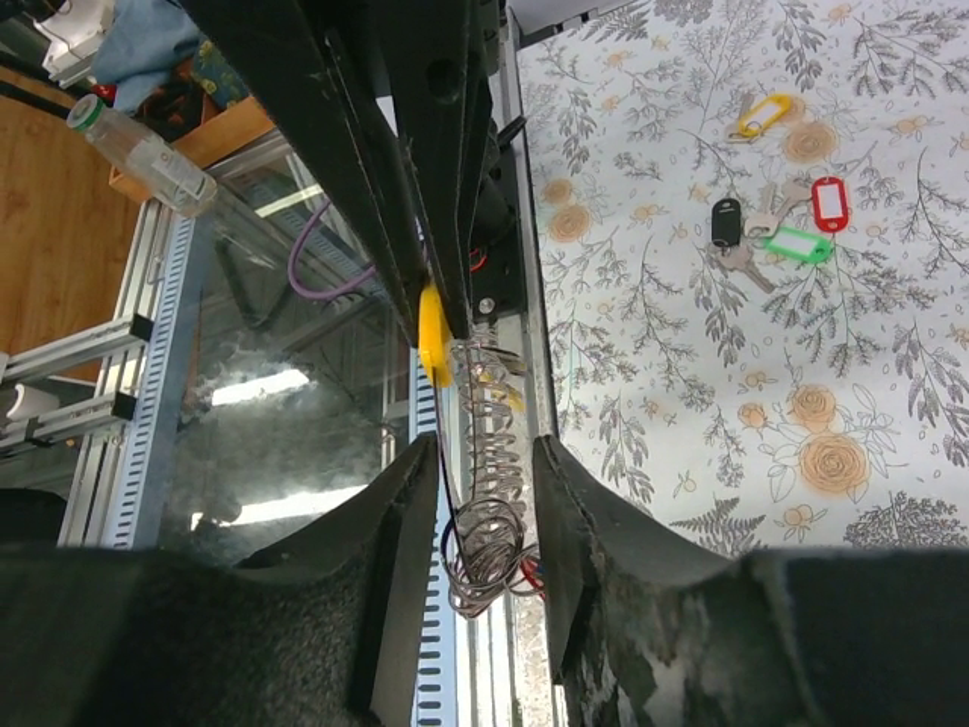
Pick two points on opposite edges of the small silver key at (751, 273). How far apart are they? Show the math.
Physical span ≈ 4.8 cm
Endpoints: (727, 249), (770, 292)
Span in pixels = √((770 − 727)² + (292 − 249)²) = 61 px
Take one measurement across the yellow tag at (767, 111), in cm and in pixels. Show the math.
Physical span ≈ 5.0 cm
Endpoints: (741, 134), (786, 96)
Span in pixels = √((786 − 741)² + (134 − 96)²) = 59 px
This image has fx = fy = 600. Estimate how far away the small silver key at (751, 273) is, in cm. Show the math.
Distance from the camera = focal length × physical span / span in pixels = 600 × 4.8 / 61 = 47.2 cm
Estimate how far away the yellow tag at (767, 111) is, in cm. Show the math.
Distance from the camera = focal length × physical span / span in pixels = 600 × 5.0 / 59 = 50.8 cm
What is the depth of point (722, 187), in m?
0.488
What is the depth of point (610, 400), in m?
0.459
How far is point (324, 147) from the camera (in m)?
0.131
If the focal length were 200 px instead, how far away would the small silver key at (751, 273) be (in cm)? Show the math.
Distance from the camera = focal length × physical span / span in pixels = 200 × 4.8 / 61 = 15.7 cm
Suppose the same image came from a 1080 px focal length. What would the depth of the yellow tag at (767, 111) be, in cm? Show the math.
Distance from the camera = focal length × physical span / span in pixels = 1080 × 5.0 / 59 = 91.5 cm
